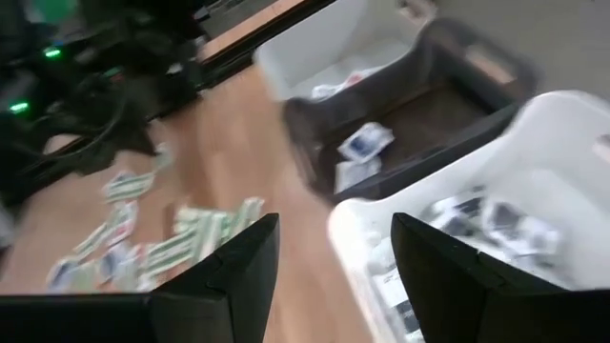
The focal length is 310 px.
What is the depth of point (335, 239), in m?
0.215
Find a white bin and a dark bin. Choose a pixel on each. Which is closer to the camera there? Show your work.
White bin: pixel (540, 167), depth ≈ 25.7 cm
Dark bin: pixel (448, 94), depth ≈ 34.5 cm
Compare the depths: 25.7 < 34.5
Answer: white bin
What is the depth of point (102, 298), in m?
0.035
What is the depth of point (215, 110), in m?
0.516
